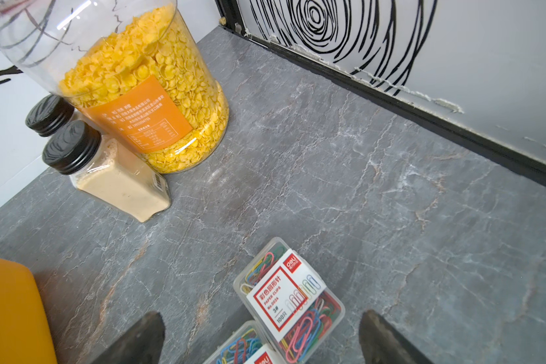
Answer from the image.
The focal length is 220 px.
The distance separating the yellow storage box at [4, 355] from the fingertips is 0.22 m.
